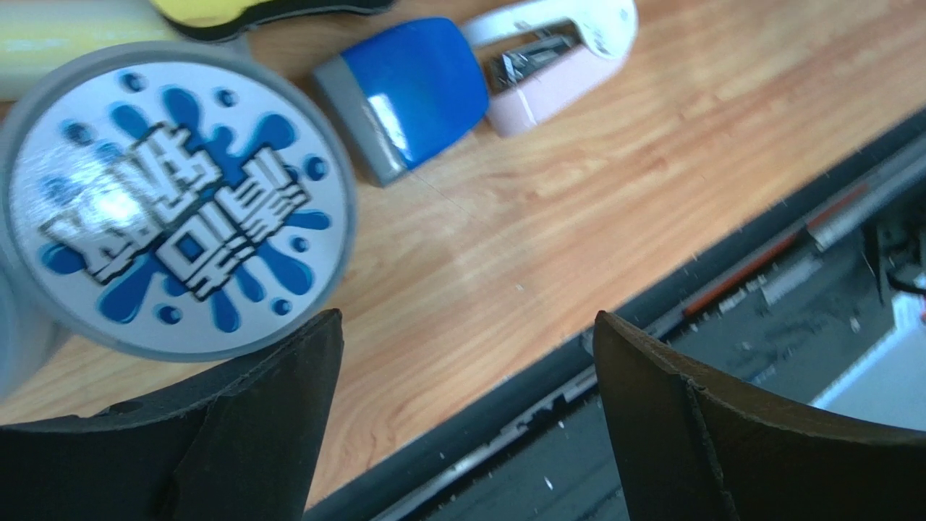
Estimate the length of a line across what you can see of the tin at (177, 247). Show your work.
Actual size ≈ 6.2 cm
Edge pixels: (177, 43), (177, 360)
Size in pixels = 360 - 43 = 317 px
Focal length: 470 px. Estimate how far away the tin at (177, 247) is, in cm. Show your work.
Distance from the camera = focal length * actual size / size in pixels = 470 * 6.2 / 317 = 9.2 cm
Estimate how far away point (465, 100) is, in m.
0.162
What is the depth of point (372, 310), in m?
0.186
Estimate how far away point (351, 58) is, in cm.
14.4
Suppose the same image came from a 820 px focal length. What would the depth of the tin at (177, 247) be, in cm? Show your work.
Distance from the camera = focal length * actual size / size in pixels = 820 * 6.2 / 317 = 16.0 cm
